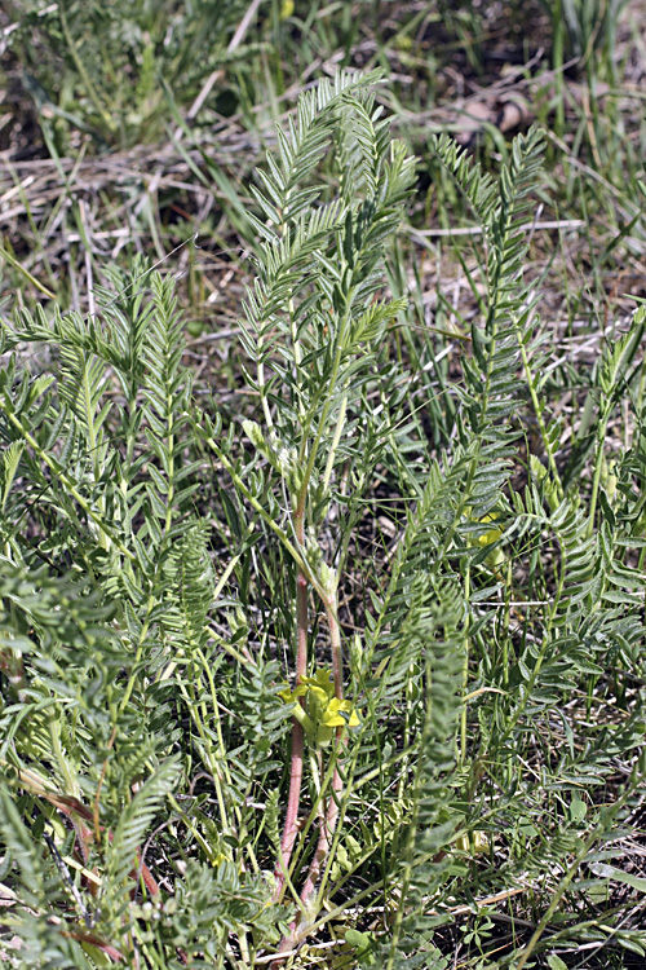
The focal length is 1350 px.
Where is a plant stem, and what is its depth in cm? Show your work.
Pixel: (297, 726)
Endpoints: (278, 896), (305, 493)
Apparent size = sqrt((305 - 278)**2 + (896 - 493)**2) = 404 px
True size ~ 18.0 cm
Distance = focal length * true size / apparent size = 1350 * 18.0 / 404 = 60.1 cm
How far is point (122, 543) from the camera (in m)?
0.589
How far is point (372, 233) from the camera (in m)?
0.554
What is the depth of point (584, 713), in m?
0.702
